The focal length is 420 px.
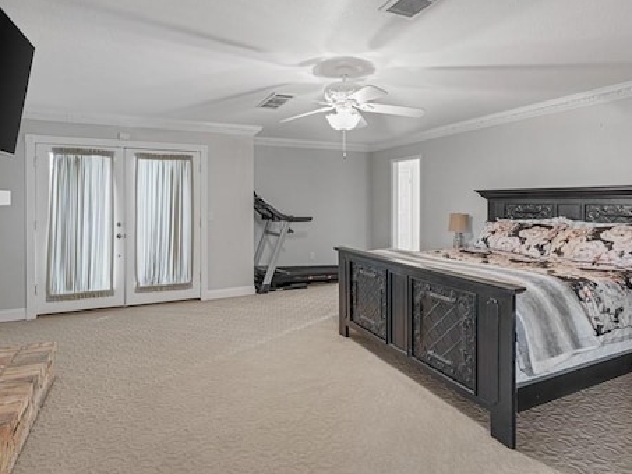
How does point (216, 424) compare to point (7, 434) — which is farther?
point (216, 424)

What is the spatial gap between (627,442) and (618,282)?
3.35ft

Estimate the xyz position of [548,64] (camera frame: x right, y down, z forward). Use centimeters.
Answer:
(180, -133, 317)

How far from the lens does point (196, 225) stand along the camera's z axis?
5.72 meters

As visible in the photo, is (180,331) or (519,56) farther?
(180,331)

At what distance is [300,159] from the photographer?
7.24 meters

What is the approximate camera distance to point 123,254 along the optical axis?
17.5 ft

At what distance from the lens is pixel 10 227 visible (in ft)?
15.6

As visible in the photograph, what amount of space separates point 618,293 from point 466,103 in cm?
247

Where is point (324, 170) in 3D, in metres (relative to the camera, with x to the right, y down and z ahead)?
(0.15, -1.19, 7.45)

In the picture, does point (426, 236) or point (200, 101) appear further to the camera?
point (426, 236)

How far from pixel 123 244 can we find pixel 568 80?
5150 mm

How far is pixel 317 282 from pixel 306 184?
1.74 metres

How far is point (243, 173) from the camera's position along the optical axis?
5.98 metres

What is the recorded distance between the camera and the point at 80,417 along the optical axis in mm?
2699

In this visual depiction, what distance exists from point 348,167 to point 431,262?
444 centimetres

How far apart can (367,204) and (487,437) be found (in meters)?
5.71

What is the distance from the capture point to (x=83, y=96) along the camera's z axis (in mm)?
4162

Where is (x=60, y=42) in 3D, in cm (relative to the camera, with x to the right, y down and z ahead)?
(-170, -130, 275)

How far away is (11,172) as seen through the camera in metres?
4.72

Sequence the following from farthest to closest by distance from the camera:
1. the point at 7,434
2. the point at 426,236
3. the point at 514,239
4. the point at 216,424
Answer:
1. the point at 426,236
2. the point at 514,239
3. the point at 216,424
4. the point at 7,434

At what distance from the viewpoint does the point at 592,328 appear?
8.66 feet

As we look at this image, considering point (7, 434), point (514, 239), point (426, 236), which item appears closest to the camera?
point (7, 434)
